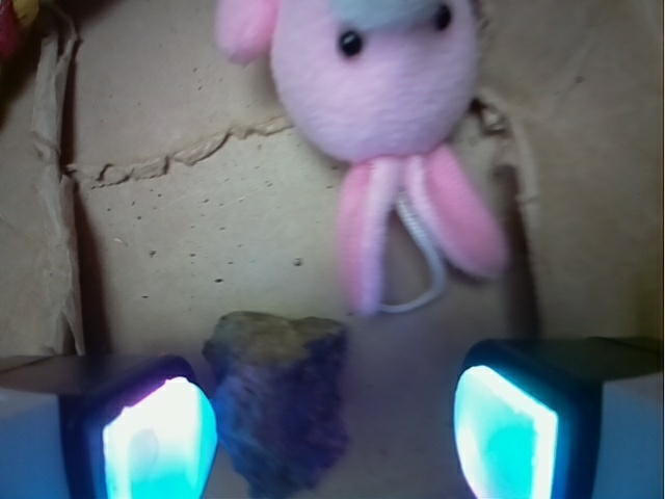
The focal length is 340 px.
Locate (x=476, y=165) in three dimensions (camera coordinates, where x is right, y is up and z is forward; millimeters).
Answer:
(37, 20, 77)

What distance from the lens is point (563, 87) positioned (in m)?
0.076

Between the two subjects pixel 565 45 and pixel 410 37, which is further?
pixel 565 45

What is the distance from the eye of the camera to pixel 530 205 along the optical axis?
76 mm

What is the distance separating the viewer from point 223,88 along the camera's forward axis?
81mm

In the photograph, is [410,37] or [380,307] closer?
[410,37]

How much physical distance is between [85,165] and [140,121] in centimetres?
1.9

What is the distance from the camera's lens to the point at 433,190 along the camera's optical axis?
0.069m

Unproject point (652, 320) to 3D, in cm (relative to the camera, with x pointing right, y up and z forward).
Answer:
(7.9, -1.6, 7.2)

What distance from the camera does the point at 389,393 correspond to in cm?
7.8

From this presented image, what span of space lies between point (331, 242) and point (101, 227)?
0.058 meters

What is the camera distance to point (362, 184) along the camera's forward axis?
0.070m

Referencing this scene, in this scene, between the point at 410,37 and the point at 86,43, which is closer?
the point at 410,37

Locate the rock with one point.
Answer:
[281,399]

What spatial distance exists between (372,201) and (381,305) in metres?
0.024

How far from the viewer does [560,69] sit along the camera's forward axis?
7.6cm

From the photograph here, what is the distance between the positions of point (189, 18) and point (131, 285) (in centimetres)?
6.8

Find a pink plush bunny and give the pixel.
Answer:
[379, 94]

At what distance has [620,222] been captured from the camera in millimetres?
74
